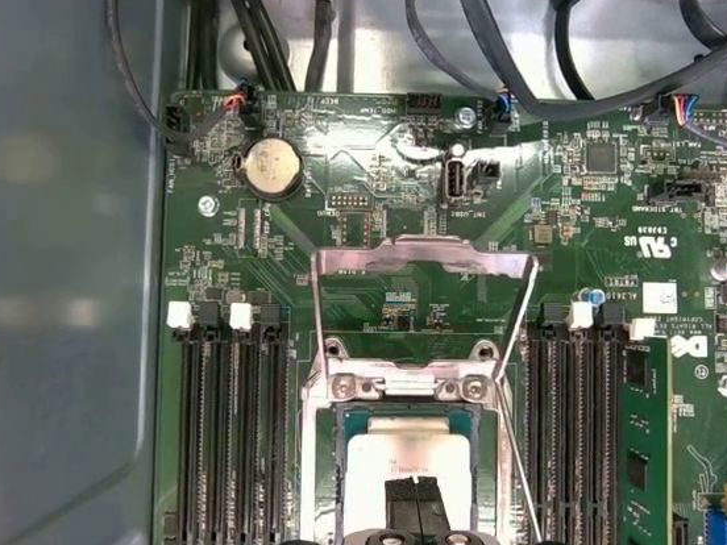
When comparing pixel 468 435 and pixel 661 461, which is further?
pixel 468 435

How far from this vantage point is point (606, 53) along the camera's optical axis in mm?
212

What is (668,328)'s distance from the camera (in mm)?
190

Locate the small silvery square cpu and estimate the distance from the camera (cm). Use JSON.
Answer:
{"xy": [374, 453], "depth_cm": 17.8}

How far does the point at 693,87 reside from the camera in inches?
8.25

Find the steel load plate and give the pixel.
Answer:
[420,249]

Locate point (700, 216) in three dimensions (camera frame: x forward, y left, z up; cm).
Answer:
(19.3, -12.8, 2.1)

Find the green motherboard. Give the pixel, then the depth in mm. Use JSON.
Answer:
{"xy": [358, 163], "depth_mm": 195}

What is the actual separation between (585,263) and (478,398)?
64 millimetres

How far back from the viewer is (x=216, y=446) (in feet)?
0.605

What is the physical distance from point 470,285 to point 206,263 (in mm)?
97

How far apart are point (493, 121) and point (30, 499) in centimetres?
17.7

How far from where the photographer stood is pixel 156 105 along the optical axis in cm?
18.9

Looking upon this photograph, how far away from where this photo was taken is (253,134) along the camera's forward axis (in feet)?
0.644

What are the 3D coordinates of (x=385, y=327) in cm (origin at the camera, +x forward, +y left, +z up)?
(19.0, -0.8, -2.0)

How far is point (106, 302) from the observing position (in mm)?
159

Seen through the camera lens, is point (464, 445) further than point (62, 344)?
Yes

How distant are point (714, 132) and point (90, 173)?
0.716 ft

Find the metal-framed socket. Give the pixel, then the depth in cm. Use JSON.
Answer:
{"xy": [358, 389], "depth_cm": 18.4}

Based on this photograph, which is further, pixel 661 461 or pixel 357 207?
pixel 357 207

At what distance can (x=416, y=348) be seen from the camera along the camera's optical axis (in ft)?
0.621
